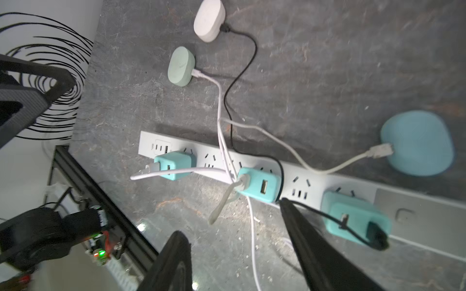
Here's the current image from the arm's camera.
Prompt: I need the distance between the fingertips and the teal plastic adapter seen at x=358, y=212. Give it in mm. Roughly is fine.
Response: 124

